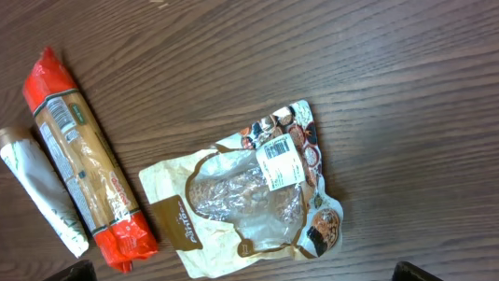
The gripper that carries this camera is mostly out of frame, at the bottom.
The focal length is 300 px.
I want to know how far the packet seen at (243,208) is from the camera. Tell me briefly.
Approximately 323 mm.
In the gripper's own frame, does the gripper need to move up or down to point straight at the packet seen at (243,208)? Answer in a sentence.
Shift down.
